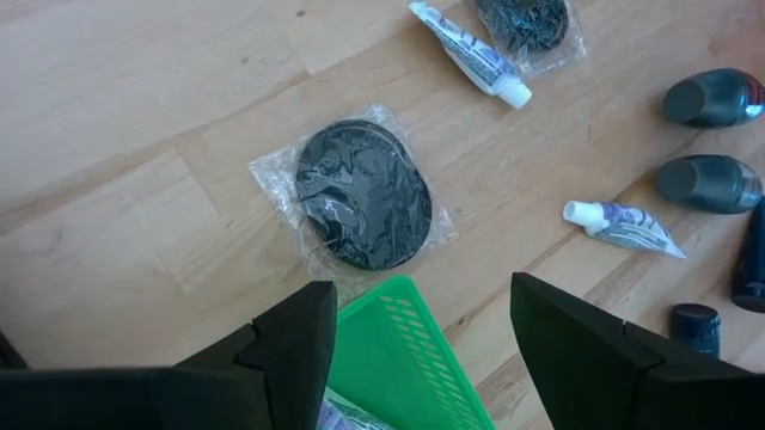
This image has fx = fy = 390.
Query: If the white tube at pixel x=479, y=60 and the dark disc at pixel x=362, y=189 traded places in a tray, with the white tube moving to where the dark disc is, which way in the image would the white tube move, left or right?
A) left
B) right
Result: A
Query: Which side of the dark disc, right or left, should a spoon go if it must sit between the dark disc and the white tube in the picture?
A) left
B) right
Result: B
